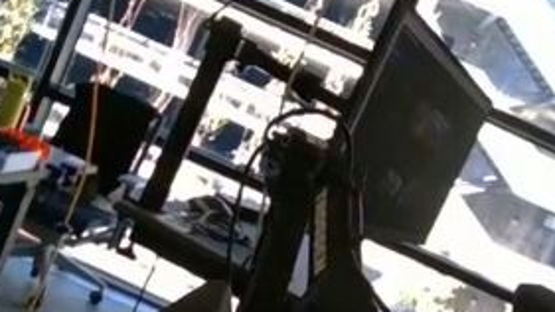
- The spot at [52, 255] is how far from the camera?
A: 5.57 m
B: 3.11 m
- B
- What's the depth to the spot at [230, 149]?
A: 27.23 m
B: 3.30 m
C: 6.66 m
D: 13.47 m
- B
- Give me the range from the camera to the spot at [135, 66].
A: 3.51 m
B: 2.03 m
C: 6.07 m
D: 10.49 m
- A
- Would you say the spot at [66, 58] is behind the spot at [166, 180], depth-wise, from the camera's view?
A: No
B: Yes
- B
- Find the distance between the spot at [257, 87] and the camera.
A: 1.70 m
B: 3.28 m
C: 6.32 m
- B
